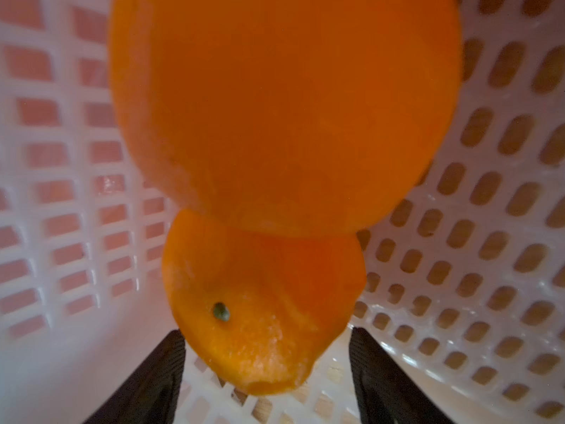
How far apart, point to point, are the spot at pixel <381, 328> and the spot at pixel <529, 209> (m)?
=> about 0.070 m
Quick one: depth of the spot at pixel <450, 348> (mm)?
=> about 102 mm
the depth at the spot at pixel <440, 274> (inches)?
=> about 3.7 in
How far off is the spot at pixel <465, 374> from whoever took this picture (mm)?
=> about 103 mm
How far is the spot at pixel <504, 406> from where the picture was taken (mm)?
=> about 100 mm
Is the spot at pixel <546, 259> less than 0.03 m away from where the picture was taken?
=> no
